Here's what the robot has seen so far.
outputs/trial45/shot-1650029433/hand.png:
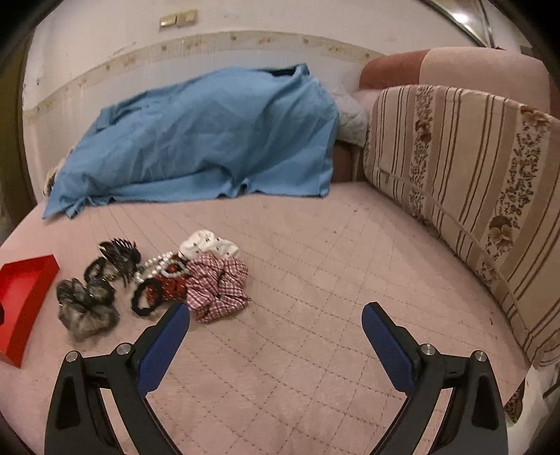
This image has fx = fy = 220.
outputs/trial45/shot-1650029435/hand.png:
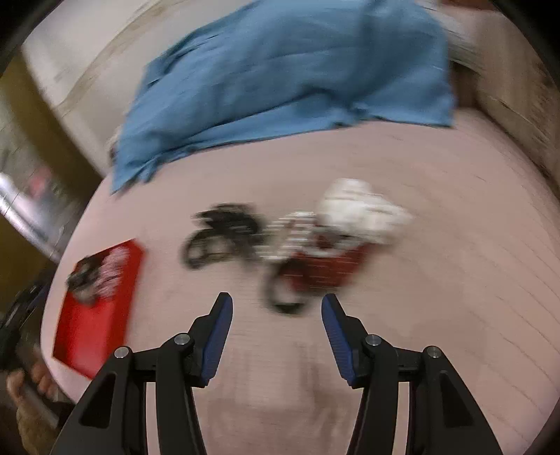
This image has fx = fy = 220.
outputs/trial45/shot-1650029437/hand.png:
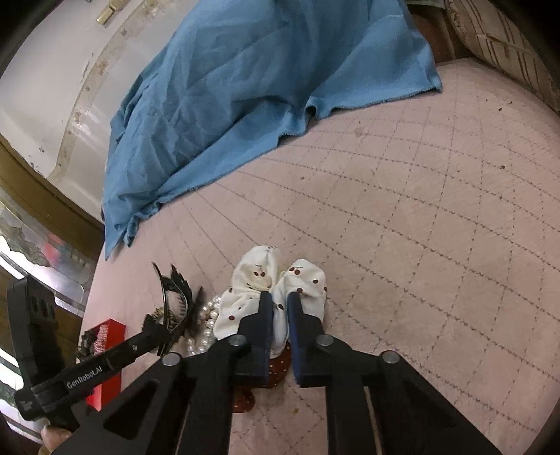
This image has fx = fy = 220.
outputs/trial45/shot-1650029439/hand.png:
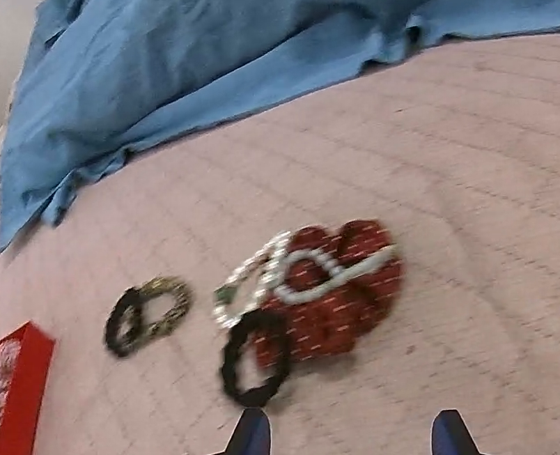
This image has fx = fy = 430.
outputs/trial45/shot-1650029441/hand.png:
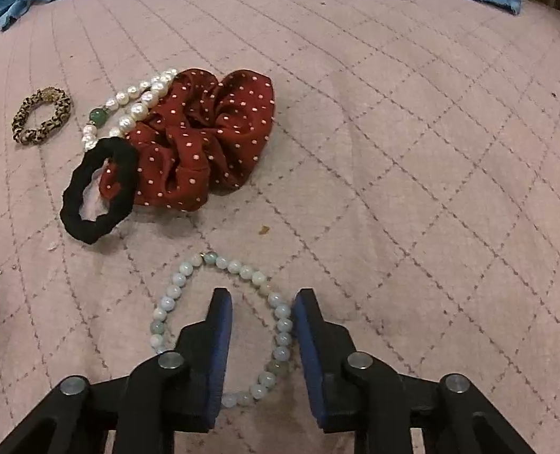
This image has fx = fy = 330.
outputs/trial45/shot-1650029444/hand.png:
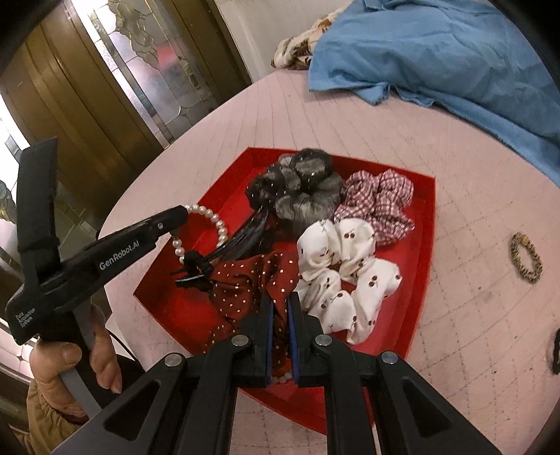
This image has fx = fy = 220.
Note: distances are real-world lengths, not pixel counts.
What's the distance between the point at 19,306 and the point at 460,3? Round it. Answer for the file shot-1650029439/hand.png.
25 in
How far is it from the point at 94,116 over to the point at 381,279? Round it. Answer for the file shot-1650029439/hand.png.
20 in
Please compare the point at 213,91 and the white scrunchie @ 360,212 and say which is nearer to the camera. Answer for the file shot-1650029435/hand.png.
The white scrunchie @ 360,212
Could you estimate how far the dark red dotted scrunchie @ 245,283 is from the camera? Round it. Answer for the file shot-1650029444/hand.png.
5 in
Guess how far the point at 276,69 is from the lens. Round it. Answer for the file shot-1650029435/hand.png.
13 in
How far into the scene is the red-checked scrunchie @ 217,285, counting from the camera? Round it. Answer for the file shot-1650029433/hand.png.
10 in
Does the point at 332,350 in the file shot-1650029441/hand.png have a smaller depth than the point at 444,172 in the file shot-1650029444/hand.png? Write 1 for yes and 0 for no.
1
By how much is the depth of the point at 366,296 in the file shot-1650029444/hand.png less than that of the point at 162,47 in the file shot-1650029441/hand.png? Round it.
4 in
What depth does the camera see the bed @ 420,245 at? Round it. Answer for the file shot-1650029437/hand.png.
5 in
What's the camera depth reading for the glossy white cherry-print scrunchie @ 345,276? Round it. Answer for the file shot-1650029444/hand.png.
6 in
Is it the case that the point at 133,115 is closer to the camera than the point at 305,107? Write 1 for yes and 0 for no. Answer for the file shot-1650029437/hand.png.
0
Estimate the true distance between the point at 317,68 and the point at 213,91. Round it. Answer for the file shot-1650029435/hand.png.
9 in
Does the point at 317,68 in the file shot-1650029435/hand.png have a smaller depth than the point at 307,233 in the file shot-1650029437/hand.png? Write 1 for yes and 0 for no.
0
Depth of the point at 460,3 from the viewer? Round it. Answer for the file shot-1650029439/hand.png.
16 in
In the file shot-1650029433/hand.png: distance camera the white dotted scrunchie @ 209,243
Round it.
10 in
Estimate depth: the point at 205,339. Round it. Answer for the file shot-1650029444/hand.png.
7 in
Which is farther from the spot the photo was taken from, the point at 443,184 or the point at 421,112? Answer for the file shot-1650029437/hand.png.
The point at 421,112
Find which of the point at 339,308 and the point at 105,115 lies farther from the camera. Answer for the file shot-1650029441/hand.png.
The point at 105,115
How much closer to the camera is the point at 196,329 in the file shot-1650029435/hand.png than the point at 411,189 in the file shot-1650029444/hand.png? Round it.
3 in
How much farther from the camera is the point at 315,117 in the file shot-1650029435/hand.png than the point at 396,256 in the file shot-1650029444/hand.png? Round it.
9 in
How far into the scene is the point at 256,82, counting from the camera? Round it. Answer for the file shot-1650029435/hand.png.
14 in
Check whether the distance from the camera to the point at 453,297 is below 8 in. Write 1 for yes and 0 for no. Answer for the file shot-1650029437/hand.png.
1
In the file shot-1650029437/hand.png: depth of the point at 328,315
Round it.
6 in
